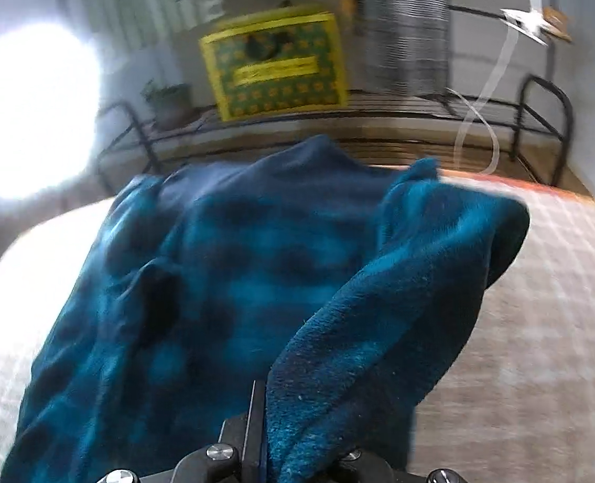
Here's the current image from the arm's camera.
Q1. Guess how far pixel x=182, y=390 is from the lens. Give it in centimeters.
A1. 19.2

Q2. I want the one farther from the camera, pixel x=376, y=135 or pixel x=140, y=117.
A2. pixel x=376, y=135

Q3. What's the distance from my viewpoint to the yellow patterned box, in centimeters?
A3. 74.0

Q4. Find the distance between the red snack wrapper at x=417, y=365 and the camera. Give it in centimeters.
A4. red snack wrapper not visible

